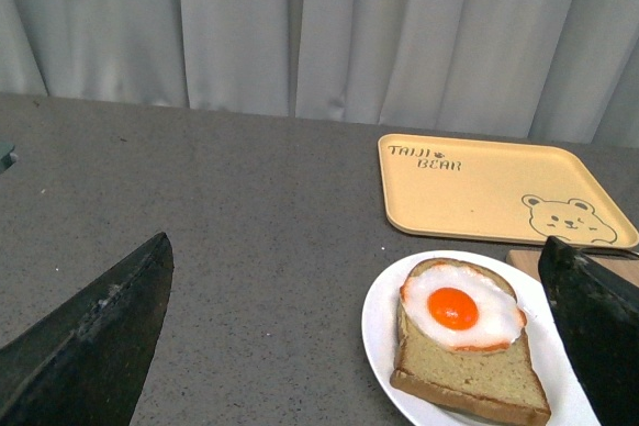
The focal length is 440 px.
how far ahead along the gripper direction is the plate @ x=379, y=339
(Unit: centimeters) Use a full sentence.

Along the tool axis, the plate @ x=379, y=339 sits beyond the tool tip by 16.5 centimeters.

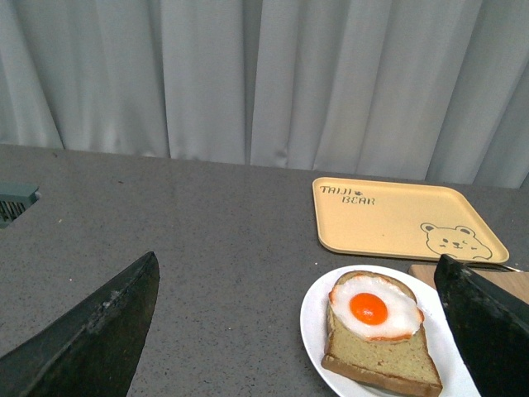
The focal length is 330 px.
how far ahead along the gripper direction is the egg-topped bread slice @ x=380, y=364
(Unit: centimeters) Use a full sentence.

Along the tool axis, the egg-topped bread slice @ x=380, y=364 sits beyond the tool tip by 12.0 centimeters.

